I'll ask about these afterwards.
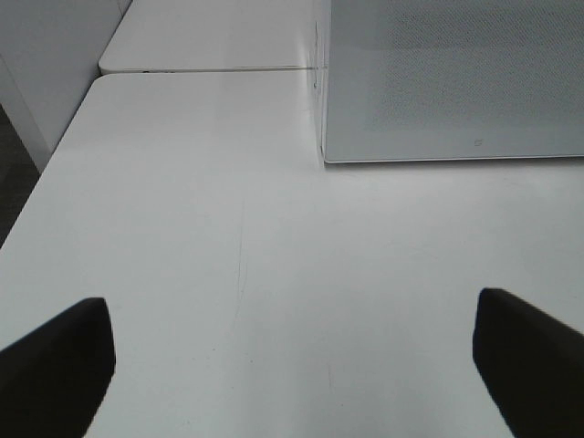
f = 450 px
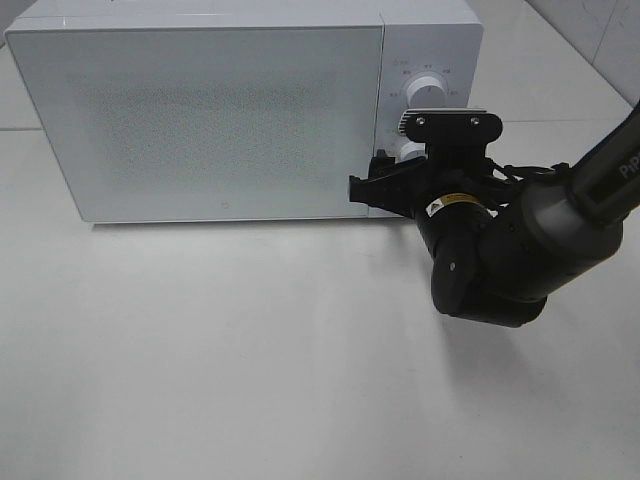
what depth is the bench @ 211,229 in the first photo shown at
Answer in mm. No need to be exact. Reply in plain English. The camera is separated from the bench @ 211,229 in the first photo shown by 486 millimeters.
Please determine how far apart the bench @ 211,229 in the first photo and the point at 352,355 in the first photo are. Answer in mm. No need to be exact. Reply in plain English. A straight line from the bench @ 211,229 in the first photo to the point at 352,355 in the first photo would be 198 millimeters long.
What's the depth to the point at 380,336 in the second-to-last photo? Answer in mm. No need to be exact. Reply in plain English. The photo places the point at 380,336 in the second-to-last photo at a depth of 397 millimeters.
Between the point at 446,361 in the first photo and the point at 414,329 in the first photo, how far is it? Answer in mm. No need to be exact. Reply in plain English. distance from the point at 414,329 in the first photo to the point at 446,361 in the first photo is roughly 36 millimeters
